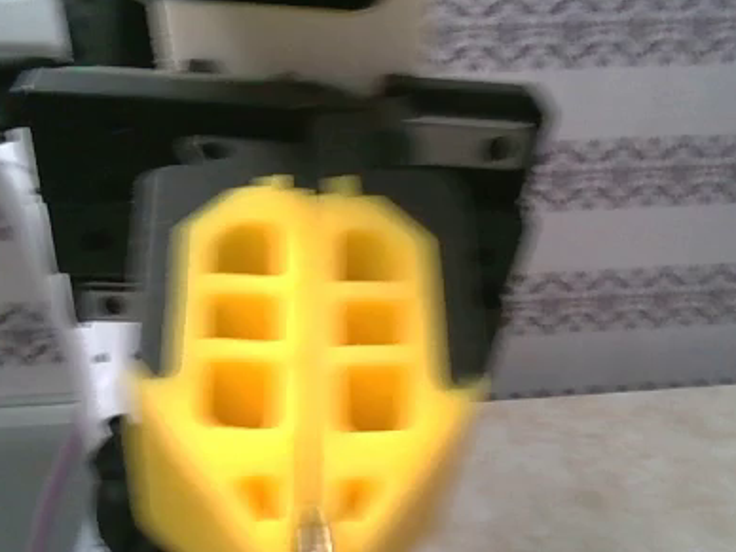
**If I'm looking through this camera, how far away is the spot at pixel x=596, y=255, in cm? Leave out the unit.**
77.0

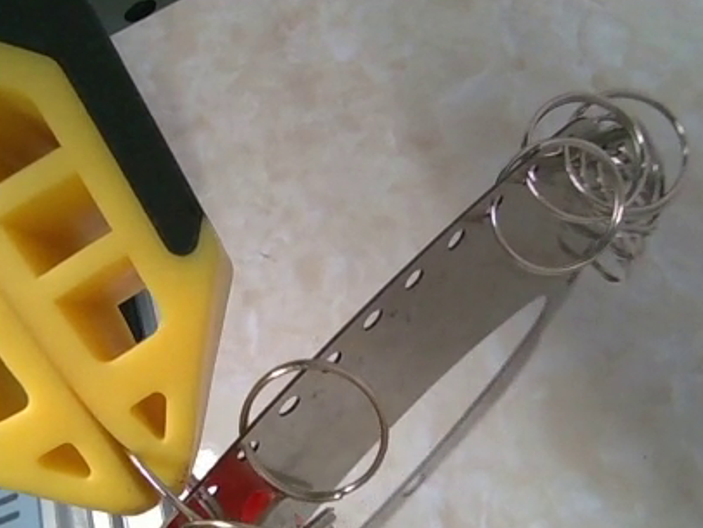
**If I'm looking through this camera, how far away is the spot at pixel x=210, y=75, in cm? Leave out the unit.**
50.9

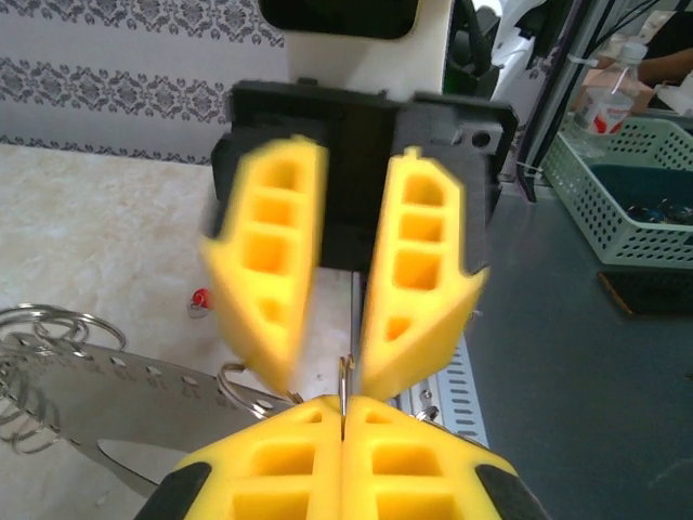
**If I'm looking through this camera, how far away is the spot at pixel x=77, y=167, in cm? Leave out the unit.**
64.0

